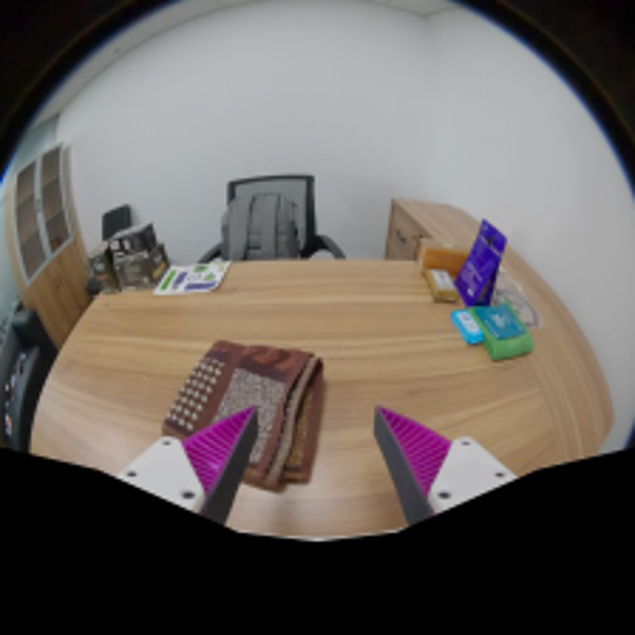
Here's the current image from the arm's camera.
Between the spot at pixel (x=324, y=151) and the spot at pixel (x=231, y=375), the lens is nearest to the spot at pixel (x=231, y=375).
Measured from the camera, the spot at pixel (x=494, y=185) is 88.1 centimetres away.
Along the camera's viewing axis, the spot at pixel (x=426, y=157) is 134.7 centimetres out.
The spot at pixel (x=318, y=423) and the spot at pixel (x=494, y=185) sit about 134.6 centimetres from each other.
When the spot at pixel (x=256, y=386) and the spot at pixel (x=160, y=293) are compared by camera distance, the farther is the spot at pixel (x=160, y=293).
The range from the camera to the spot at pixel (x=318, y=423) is 30.9 centimetres.
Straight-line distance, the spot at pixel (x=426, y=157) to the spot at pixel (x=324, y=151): 72.4 centimetres.
